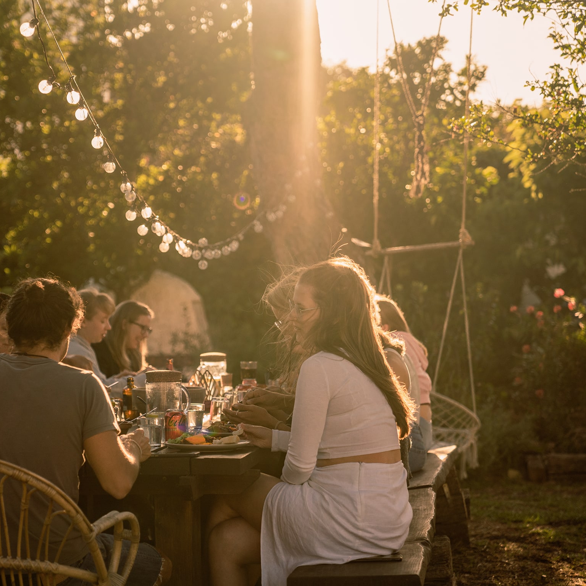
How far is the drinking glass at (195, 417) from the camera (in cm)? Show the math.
Endpoints: (195, 403), (195, 431)
Actual size ≈ 14.4 cm
Apparent size = 431 − 403 = 28 px
Focal length ≈ 780 px
Distance = focal length × actual size ÷ apparent size = 780 × 14.4 ÷ 28 = 401.1 cm
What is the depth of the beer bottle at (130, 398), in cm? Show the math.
Endpoints: (127, 377), (134, 419)
Actual size ≈ 22.7 cm
Apparent size = √((134 − 127)² + (419 − 377)²) = 43 px
Distance = focal length × actual size ÷ apparent size = 780 × 22.7 ÷ 43 = 411.8 cm
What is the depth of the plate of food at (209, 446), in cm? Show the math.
Endpoints: (166, 441), (250, 443)
Actual size ≈ 36.0 cm
Apparent size = √((250 − 166)² + (443 − 441)²) = 84 px
Distance = focal length × actual size ÷ apparent size = 780 × 36.0 ÷ 84 = 334.3 cm
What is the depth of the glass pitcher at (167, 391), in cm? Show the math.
Endpoints: (145, 399), (189, 399)
Actual size ≈ 22.0 cm
Apparent size = 189 − 145 = 44 px
Distance = focal length × actual size ÷ apparent size = 780 × 22.0 ÷ 44 = 390.0 cm
